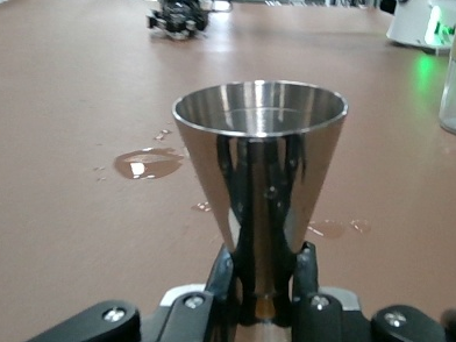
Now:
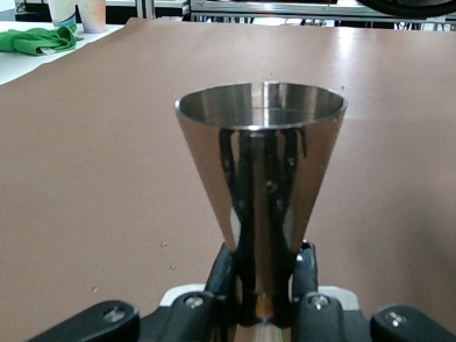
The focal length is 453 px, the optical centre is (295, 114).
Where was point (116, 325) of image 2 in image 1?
on the gripper
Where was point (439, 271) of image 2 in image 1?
hidden
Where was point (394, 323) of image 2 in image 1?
on the gripper
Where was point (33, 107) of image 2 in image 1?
out of view
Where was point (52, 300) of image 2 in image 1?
[22, 121]
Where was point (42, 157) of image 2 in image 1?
out of view
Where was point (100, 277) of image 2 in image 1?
[48, 113]
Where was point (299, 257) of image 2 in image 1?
on the gripper
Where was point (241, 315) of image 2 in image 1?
on the gripper
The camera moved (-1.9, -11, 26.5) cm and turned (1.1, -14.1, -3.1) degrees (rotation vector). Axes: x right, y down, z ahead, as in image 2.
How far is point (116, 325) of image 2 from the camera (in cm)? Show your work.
In image 1: it moves with the camera, so can't triangulate
Depth by eye ≈ 10.7 cm
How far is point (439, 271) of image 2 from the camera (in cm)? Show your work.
In image 1: hidden, so can't triangulate
Depth by eye ≈ 31.5 cm
